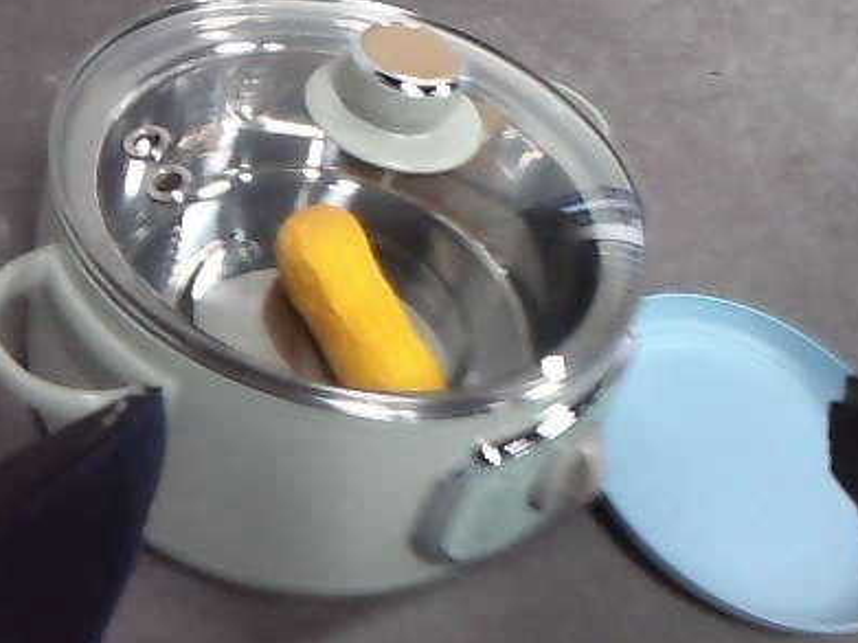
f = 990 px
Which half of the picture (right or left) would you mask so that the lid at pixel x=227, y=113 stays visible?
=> right
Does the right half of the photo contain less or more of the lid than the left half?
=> less
